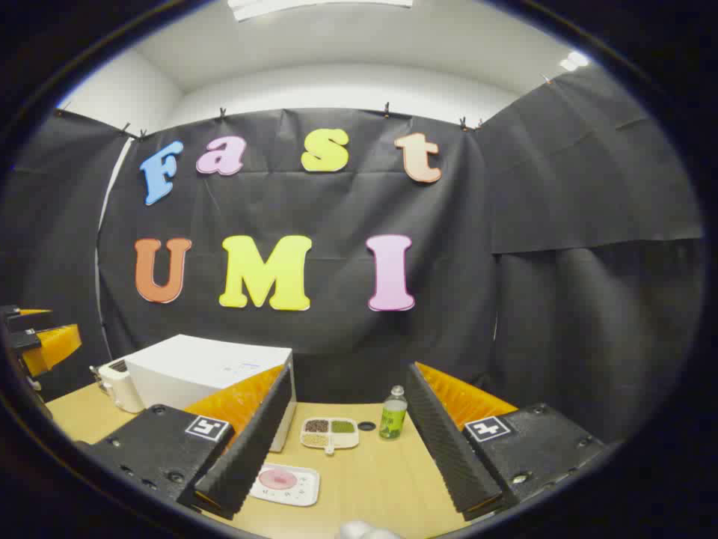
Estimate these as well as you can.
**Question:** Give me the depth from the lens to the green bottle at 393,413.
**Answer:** 47.8 centimetres, roughly.

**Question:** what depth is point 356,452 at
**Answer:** Point 356,452 sits about 43.1 centimetres away.

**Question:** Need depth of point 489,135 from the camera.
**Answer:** Estimated at 80.5 centimetres.

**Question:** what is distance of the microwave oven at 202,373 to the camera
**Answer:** That's 40.3 centimetres.

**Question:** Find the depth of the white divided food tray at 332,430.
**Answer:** It's 52.1 centimetres away.

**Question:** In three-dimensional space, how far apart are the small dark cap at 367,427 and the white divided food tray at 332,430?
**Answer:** approx 10.8 centimetres

